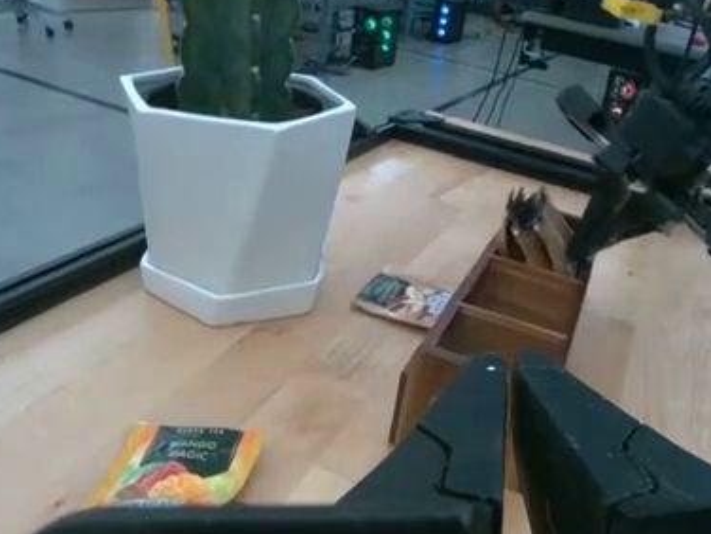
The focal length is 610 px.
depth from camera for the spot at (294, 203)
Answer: 38.1 centimetres
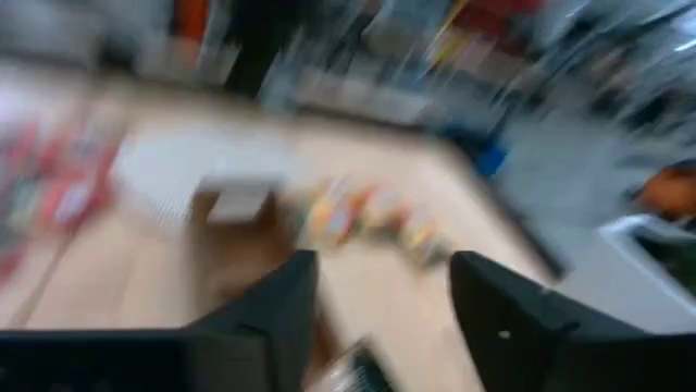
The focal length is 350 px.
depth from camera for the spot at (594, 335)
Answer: 5.6 centimetres
